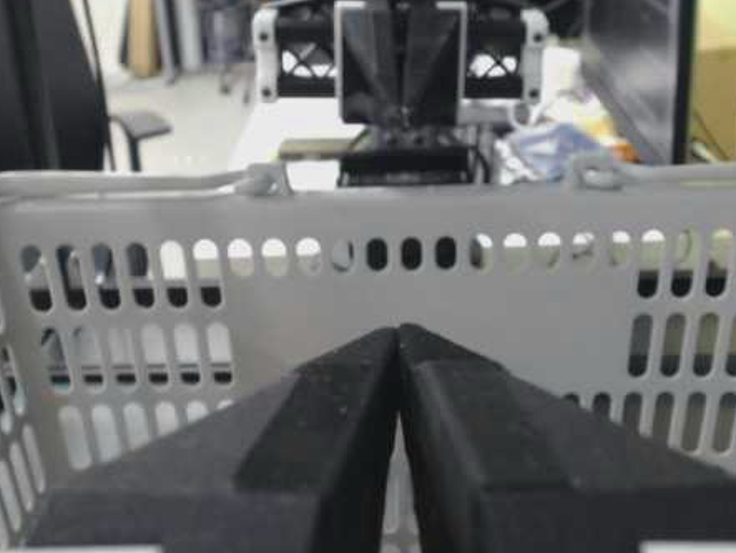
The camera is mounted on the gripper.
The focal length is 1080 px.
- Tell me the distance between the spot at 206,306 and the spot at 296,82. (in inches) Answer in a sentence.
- It's about 5.4 inches.
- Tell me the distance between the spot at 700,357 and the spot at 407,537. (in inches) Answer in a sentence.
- It's about 5.3 inches.
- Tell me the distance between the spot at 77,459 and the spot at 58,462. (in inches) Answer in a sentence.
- It's about 0.3 inches.
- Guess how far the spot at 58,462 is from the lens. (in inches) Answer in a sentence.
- I'd estimate 17.2 inches.
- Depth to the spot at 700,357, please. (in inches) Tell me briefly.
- Around 16.3 inches.
